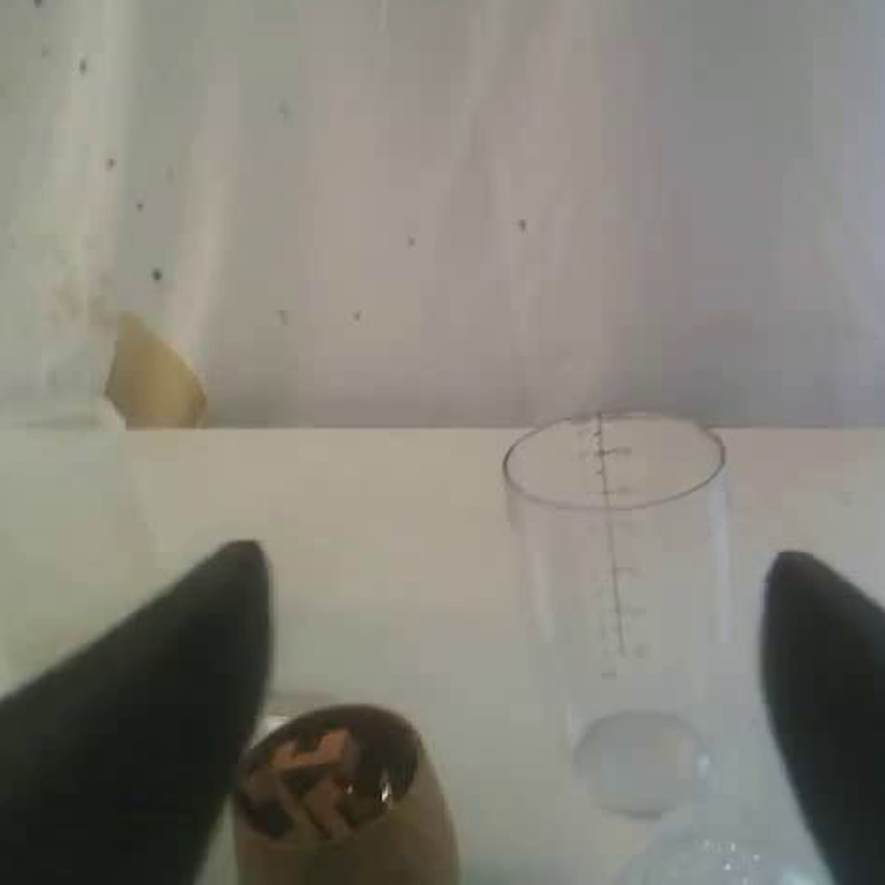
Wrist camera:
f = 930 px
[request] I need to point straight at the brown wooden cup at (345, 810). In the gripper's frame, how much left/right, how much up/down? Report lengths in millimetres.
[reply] 51mm to the left; 150mm down
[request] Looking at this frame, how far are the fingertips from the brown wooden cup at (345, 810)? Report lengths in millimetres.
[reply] About 202mm
